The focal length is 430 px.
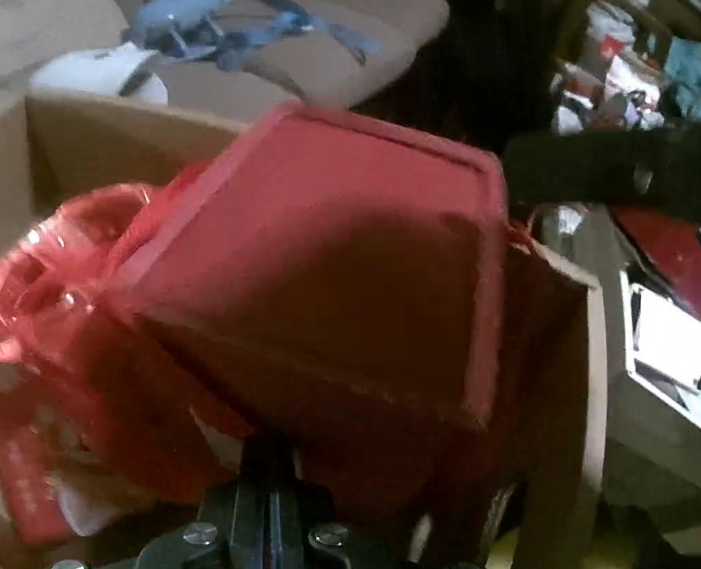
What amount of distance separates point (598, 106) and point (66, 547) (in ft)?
4.740

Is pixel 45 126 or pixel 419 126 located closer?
pixel 45 126

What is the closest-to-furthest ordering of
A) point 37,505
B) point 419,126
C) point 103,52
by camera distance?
point 37,505 < point 103,52 < point 419,126

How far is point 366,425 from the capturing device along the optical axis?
97 mm

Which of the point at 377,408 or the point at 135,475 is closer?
the point at 377,408

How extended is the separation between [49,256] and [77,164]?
156 mm

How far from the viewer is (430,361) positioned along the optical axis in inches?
3.63

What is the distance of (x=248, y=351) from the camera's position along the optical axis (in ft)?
0.293

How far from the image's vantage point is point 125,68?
1.523ft

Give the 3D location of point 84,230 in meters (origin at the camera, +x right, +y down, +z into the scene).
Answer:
(-0.106, -0.025, 0.149)

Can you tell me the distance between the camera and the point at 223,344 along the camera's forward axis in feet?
0.296

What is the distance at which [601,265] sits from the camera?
459mm

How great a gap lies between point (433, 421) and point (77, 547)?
18.7cm

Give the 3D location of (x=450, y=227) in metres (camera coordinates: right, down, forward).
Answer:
(0.029, -0.017, 0.121)

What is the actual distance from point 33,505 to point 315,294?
169 mm

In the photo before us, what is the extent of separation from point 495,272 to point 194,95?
65.8 cm

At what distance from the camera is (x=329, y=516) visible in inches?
3.37

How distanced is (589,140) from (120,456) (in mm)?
167

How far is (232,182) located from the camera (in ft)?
0.403

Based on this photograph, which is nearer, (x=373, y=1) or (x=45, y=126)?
(x=45, y=126)

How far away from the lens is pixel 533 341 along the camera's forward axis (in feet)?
0.651

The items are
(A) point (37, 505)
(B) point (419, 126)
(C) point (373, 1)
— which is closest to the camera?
(A) point (37, 505)

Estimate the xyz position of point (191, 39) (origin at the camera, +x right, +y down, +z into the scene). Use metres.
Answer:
(-0.287, -0.504, 0.712)
